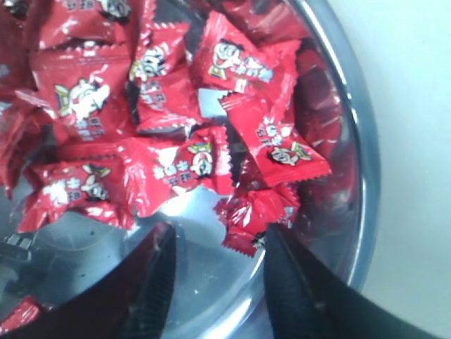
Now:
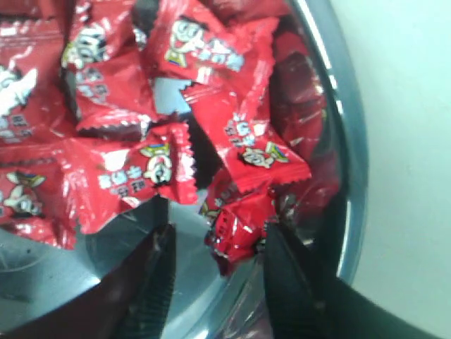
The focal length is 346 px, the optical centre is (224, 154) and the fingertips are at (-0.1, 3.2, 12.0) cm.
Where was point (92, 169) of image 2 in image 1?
[148, 163]
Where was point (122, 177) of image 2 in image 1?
[173, 169]
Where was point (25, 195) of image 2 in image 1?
[96, 183]
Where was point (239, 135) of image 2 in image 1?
[268, 136]
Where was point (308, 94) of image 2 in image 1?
[327, 103]
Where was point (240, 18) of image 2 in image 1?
[269, 40]
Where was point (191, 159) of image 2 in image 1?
[228, 156]
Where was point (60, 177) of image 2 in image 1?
[122, 170]
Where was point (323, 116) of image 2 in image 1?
[340, 122]
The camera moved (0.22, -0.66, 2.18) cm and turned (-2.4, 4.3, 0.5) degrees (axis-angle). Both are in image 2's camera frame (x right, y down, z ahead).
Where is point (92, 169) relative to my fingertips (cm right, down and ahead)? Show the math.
In image 1: (148, 163)
Lens distortion: small
Without the rotation = (148, 163) rotated by (2.4, -4.3, -0.5) degrees = (120, 149)
Parallax in x = 120 - 92 = 28 px
Pixels from centre = 120 - 224 = -104 px
Depth = (focal length · move right - pixels from centre · move ahead) / parallax = (346 · 0.22 - (-104) · 2.18) / 28 = (76.12 - (-226.72)) / 28 = 302.84 / 28 = 10.8 cm
Right of the camera = (x - centre x) · depth / focal length = (92 - 224) · 10.8 / 346 = -4.1 cm
Down from the camera = (y - centre y) · depth / focal length = (169 - 154) · 10.8 / 346 = 0.5 cm
Offset = (right, down, depth) - fingertips = (-4.1, 0.5, 10.8) - (-0.1, 3.2, 12.0) = (-4.0, -2.7, -1.2) cm
Between the fingers? no
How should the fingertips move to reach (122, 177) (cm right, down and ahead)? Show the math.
In image 1: (173, 169)
Lens distortion: small
Without the rotation = (173, 169) rotated by (2.4, -4.3, -0.5) degrees = (146, 155)
Parallax in x = 146 - 122 = 24 px
Pixels from centre = 146 - 224 = -78 px
Depth = (focal length · move right - pixels from centre · move ahead) / parallax = (346 · 0.22 - (-78) · 2.18) / 24 = (76.12 - (-170.04)) / 24 = 246.16 / 24 = 10.3 cm
Right of the camera = (x - centre x) · depth / focal length = (122 - 224) · 10.3 / 346 = -3.0 cm
Down from the camera = (y - centre y) · depth / focal length = (177 - 154) · 10.3 / 346 = 0.7 cm
Offset = (right, down, depth) - fingertips = (-3.0, 0.7, 10.3) - (-0.1, 3.2, 12.0) = (-2.9, -2.5, -1.7) cm
Between the fingers? no
